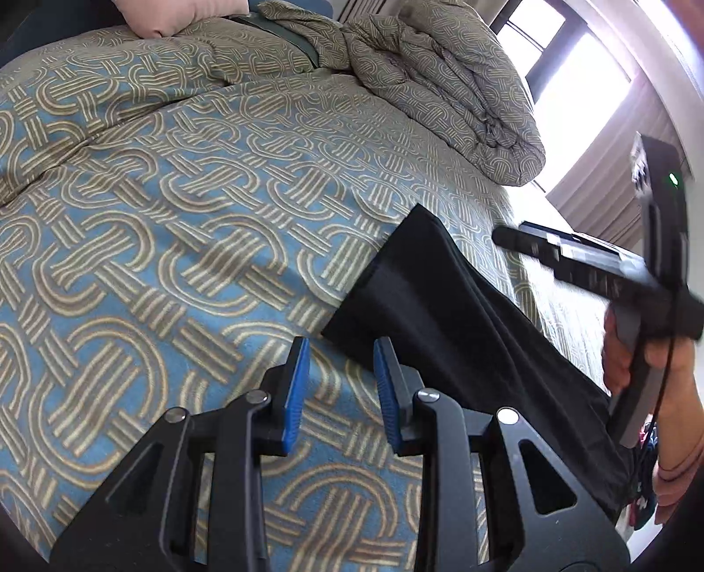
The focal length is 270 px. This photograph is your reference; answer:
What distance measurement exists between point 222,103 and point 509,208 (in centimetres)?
60.2

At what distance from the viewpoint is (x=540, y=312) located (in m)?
0.304

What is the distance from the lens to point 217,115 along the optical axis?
0.238 m

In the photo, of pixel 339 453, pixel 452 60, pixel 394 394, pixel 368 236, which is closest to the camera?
pixel 394 394

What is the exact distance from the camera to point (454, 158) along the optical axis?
0.531 meters

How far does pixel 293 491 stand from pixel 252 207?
0.606 ft

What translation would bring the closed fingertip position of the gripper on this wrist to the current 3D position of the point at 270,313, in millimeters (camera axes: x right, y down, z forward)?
(-41, -16, 22)

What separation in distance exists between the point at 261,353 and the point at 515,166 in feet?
2.316

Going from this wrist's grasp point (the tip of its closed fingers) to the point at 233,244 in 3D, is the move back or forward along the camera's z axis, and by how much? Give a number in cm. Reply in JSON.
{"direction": "forward", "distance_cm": 3.4}

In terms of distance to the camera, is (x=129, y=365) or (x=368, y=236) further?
(x=368, y=236)

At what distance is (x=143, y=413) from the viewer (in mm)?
89

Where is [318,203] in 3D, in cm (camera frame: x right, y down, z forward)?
(-2.0, -6.6, 22.5)

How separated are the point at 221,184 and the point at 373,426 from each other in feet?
0.658

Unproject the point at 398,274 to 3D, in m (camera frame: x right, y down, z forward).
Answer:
(0.040, -0.005, 0.190)

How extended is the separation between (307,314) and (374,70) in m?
0.720

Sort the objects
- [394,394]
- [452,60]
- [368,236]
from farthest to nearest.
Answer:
[452,60]
[368,236]
[394,394]

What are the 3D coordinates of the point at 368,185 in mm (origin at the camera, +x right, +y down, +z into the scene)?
(28, -101, 277)

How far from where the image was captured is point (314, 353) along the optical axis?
5.83 inches

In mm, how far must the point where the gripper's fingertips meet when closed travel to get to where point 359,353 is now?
26

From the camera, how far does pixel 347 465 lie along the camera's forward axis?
116 millimetres

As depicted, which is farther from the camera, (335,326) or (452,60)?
(452,60)

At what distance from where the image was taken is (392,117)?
1.642 feet

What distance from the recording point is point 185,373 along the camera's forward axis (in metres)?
0.111

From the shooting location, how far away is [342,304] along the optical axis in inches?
6.41

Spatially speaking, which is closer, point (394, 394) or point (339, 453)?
point (394, 394)

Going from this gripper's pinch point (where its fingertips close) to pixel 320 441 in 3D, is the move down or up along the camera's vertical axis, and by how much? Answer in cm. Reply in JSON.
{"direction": "down", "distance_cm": 4.6}

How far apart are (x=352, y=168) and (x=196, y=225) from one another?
18.7cm
